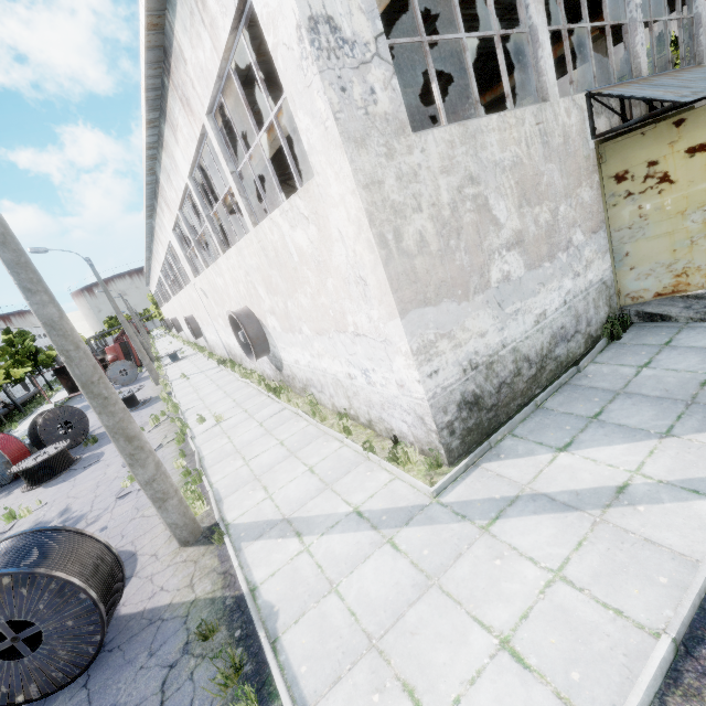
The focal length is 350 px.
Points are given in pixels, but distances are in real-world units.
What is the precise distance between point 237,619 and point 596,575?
4.65 metres

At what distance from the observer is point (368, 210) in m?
5.09

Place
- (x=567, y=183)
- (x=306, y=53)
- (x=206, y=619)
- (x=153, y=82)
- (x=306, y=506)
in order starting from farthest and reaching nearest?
(x=153, y=82) → (x=567, y=183) → (x=306, y=506) → (x=206, y=619) → (x=306, y=53)

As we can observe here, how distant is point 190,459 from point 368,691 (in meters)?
8.73

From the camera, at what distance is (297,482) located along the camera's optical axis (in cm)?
760

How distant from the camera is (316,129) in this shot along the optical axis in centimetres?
512

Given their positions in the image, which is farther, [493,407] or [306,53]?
[493,407]

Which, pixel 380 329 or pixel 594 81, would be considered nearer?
pixel 380 329

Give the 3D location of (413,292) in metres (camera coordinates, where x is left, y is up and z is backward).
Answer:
(-0.96, 0.96, -5.61)

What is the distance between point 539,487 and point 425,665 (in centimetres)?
287

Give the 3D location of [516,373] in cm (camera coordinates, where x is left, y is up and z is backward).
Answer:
(-330, -41, -711)

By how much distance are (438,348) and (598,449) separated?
2915 millimetres

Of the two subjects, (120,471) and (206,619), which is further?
(120,471)

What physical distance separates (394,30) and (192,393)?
57.5 ft

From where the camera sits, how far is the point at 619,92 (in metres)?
7.21

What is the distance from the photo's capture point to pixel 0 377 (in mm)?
28078

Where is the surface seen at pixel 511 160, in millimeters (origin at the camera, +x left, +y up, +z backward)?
(-2927, 3559, -6527)

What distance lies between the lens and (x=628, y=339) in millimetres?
8227

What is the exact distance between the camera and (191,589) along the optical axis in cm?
583

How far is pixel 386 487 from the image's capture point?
6465 millimetres

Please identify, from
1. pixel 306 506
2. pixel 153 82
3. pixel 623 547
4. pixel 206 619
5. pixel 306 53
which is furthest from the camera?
pixel 153 82

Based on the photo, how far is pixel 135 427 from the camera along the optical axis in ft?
21.1

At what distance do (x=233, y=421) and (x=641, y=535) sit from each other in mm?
11235
